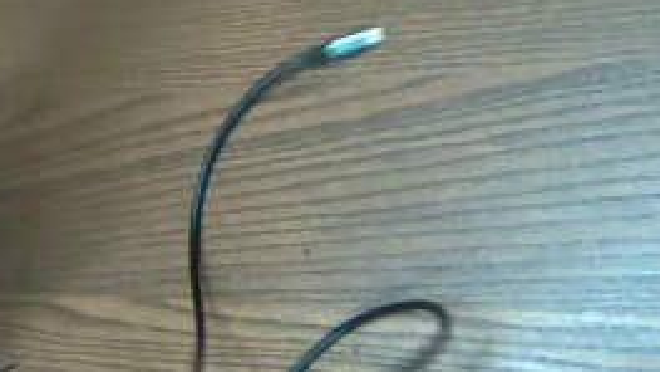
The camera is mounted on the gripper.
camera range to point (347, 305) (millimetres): 414
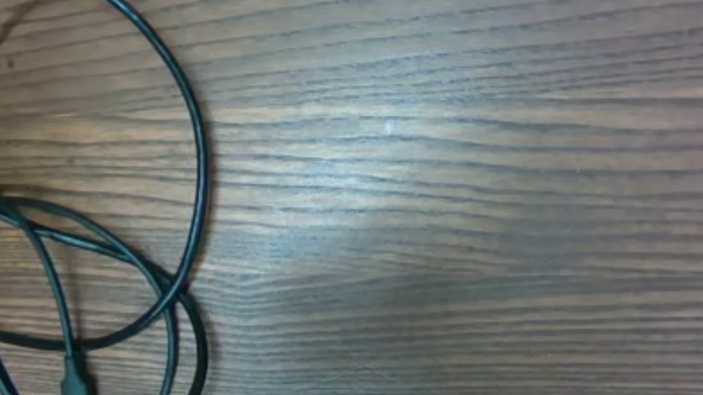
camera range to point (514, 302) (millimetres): 245
